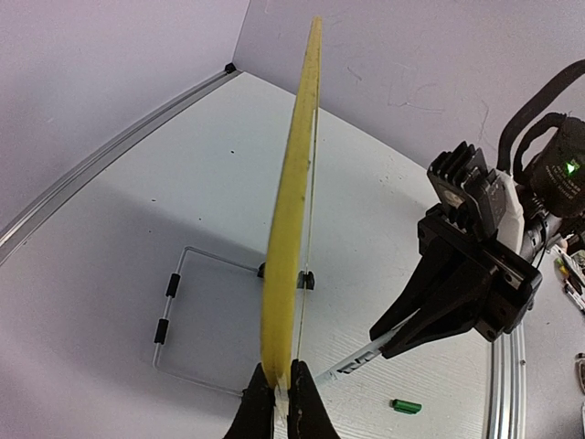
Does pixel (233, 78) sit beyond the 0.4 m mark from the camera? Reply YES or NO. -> YES
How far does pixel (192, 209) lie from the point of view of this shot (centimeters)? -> 42.6 cm
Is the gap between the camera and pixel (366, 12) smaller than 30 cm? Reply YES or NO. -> NO
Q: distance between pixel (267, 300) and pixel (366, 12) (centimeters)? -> 71.3 cm
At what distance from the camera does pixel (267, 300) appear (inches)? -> 2.2 in
